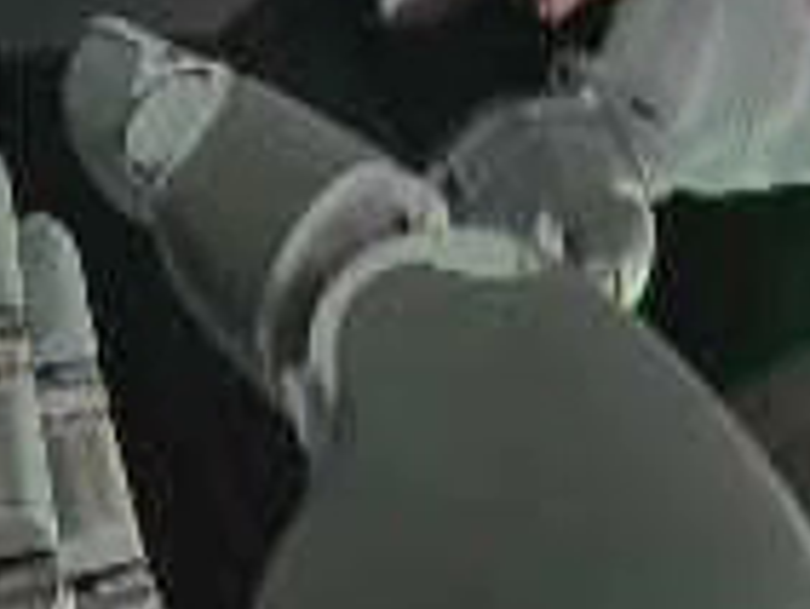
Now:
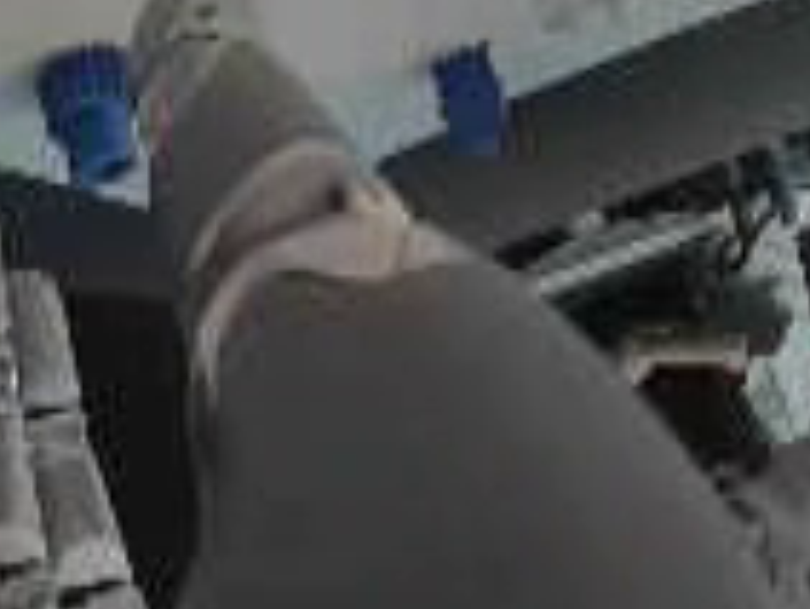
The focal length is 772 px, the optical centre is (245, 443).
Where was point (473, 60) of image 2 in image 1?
out of view
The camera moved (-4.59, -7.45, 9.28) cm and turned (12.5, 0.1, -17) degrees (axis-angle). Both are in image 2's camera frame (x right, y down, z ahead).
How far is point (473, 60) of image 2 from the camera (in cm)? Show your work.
In image 1: out of view, so can't triangulate
Estimated depth ~ 21.7 cm
